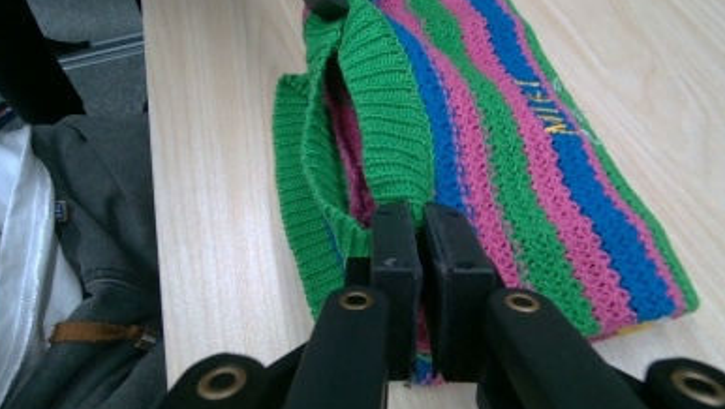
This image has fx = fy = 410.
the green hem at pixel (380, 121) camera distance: 117 mm
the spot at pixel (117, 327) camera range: 257 mm
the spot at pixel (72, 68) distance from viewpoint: 1111 mm
